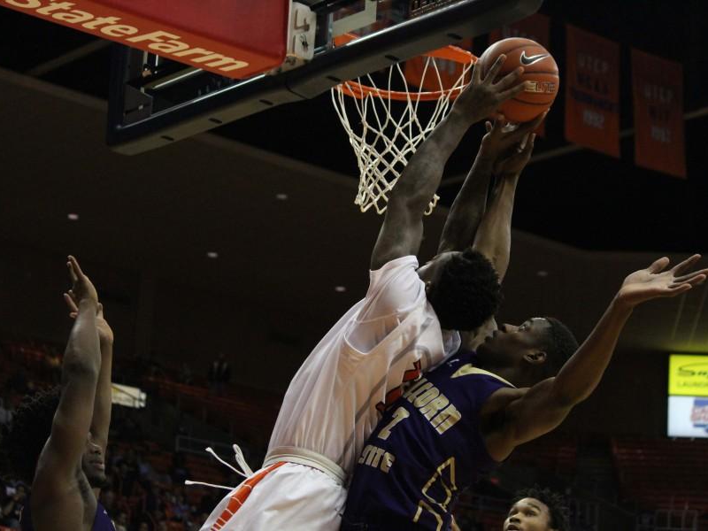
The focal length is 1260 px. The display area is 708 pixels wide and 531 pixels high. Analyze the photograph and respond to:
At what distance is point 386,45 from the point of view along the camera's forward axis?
407 centimetres

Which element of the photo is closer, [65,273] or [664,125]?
[664,125]

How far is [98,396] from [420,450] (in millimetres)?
1388

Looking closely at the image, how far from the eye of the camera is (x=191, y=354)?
23.1 metres

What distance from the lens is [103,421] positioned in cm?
435

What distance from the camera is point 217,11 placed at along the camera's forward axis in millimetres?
4093

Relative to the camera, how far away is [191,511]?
49.4ft

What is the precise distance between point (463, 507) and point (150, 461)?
5.05 metres

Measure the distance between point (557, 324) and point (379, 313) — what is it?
23.2 inches

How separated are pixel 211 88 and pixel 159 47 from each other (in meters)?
0.44

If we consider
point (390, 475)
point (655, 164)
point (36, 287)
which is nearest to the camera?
point (390, 475)

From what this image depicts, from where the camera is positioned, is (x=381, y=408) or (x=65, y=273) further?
(x=65, y=273)

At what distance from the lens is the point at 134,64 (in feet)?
15.8

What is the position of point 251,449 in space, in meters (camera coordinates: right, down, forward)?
(-1.54, 2.77, 19.03)

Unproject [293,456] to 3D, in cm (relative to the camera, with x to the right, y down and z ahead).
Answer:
(-18, 55, 365)

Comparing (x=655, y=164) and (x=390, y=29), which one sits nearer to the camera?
(x=390, y=29)

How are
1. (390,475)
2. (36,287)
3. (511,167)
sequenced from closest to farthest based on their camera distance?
(390,475) → (511,167) → (36,287)

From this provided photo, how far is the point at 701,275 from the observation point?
318 centimetres

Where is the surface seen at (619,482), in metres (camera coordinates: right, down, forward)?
(4.93, 4.03, 23.35)

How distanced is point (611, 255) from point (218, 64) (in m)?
16.2

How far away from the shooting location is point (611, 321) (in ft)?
10.7

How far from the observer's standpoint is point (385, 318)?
139 inches

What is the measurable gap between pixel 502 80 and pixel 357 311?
2.84 feet
